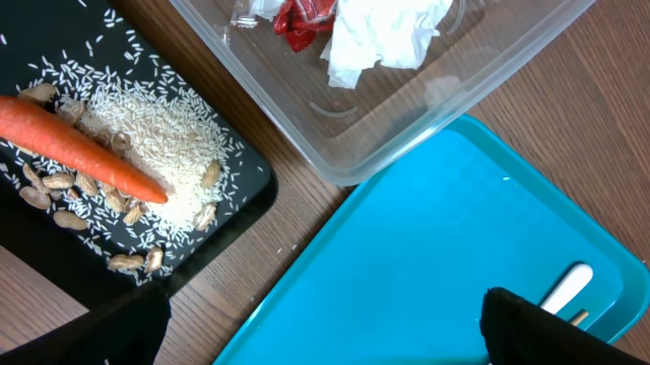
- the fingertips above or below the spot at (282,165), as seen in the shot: below
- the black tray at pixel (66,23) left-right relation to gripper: left
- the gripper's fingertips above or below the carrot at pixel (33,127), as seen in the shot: below
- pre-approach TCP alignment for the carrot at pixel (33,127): 20.2 cm left / 0.8 cm up
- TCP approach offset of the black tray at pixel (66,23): 19.3 cm
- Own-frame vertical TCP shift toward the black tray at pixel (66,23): up
